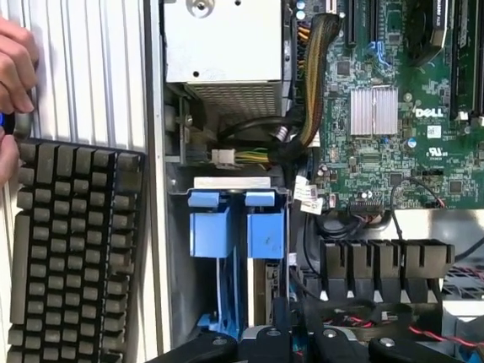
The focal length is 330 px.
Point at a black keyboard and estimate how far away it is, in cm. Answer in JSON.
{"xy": [79, 198], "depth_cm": 32.5}
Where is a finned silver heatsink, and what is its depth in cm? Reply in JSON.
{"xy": [373, 105], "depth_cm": 31.2}
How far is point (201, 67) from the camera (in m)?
0.18
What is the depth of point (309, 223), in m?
0.33
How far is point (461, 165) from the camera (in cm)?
32.1
